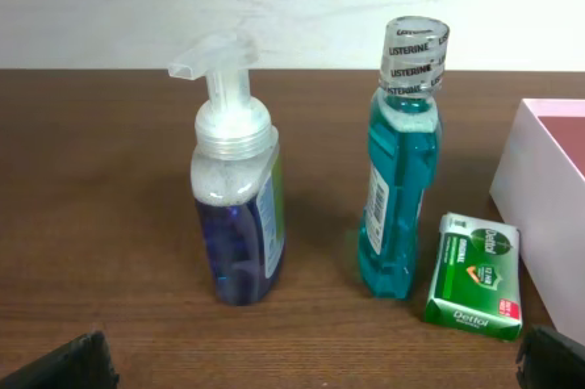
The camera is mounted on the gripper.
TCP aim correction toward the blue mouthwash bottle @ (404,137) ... right 4 centimetres; up 0 centimetres
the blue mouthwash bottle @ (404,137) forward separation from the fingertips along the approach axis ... 15 centimetres
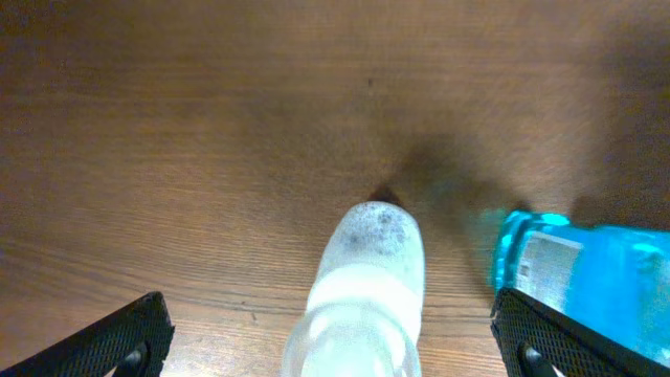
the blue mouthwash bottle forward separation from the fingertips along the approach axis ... 3 centimetres
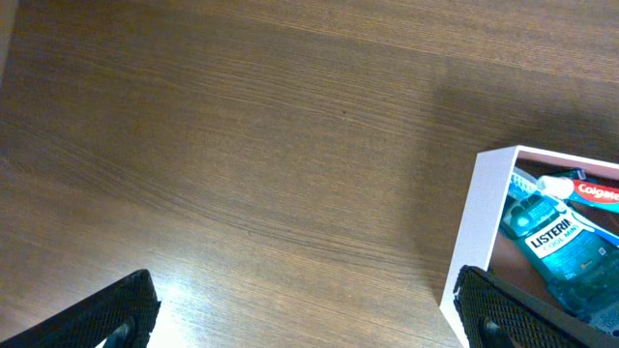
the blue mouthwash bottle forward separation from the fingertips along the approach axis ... 18 centimetres
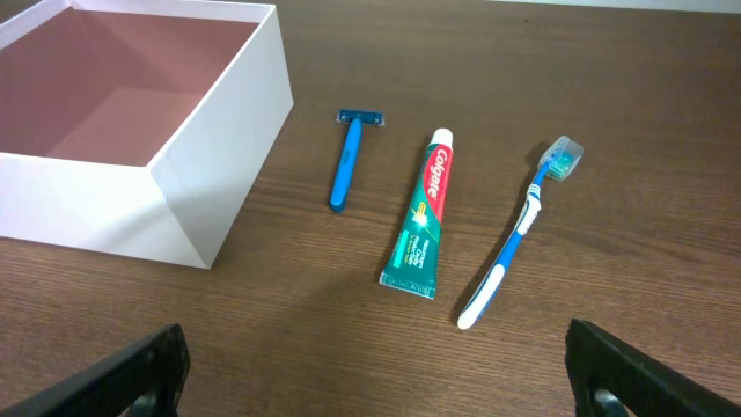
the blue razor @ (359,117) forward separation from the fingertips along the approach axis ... 27 centimetres
